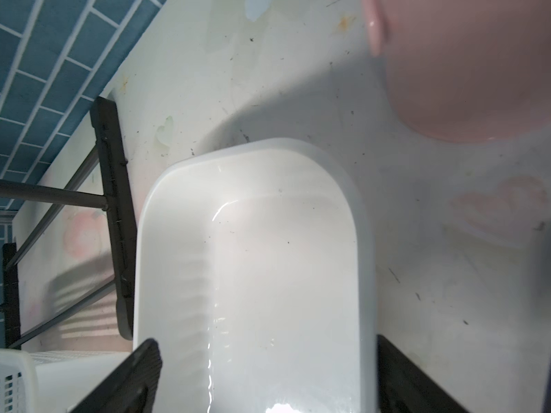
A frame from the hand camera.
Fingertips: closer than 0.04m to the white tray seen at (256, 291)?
no
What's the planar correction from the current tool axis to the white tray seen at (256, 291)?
left by 0.003m / down by 0.045m
